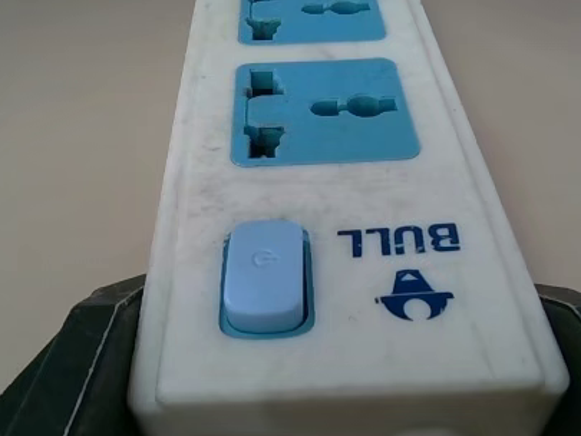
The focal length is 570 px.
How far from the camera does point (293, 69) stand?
0.115 m

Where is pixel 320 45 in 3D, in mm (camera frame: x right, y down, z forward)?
(6, -37, 122)

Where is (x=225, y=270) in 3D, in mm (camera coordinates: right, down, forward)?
(-8, 7, 74)

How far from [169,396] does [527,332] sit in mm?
44

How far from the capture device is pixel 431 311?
72mm

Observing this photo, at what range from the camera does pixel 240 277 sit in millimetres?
73

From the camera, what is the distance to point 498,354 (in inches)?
2.67

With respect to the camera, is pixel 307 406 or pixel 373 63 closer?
pixel 307 406

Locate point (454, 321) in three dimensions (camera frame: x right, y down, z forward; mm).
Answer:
(21, 13, 71)

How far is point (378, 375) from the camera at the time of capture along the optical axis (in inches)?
2.62

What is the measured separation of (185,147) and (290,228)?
31 mm

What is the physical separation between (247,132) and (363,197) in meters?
0.027

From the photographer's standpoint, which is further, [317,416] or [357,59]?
[357,59]

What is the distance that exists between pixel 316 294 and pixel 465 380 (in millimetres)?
21

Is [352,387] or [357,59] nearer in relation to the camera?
[352,387]

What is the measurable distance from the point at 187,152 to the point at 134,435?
0.159 ft

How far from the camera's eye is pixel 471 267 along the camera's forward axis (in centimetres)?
7.7

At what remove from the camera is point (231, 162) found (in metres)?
0.095

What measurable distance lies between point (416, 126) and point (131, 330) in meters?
0.059

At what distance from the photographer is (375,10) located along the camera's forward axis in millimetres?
133

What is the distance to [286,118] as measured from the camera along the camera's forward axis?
0.103 meters
